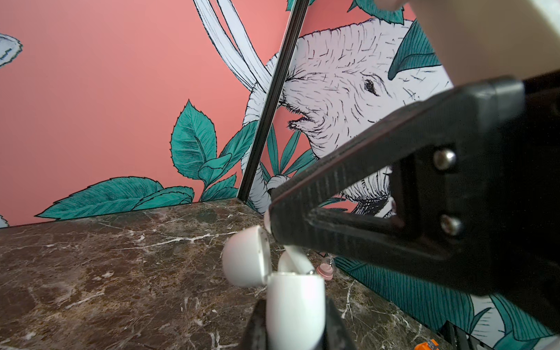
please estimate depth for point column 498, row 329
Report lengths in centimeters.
51.5 centimeters.
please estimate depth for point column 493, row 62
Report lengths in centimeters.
8.4 centimeters.
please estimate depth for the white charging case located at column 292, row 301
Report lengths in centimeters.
7.4 centimeters.
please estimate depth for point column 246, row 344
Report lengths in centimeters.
7.1 centimeters.
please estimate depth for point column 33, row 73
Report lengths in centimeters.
40.4 centimeters.
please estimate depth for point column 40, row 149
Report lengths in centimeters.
44.2 centimeters.
